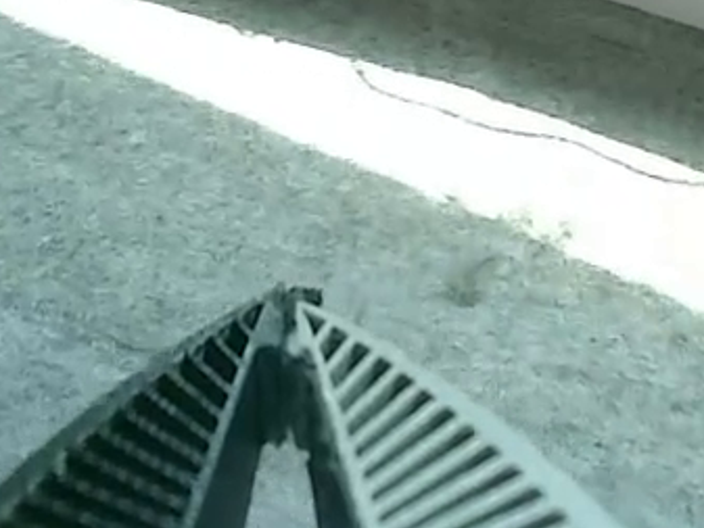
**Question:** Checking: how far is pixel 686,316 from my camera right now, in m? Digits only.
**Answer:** 0.304

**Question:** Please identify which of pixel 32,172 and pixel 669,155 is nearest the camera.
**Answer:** pixel 32,172

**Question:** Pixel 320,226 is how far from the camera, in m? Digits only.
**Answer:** 0.309

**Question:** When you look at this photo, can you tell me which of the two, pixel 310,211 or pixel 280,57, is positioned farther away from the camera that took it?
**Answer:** pixel 280,57

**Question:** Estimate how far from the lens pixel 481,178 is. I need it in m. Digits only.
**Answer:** 0.339

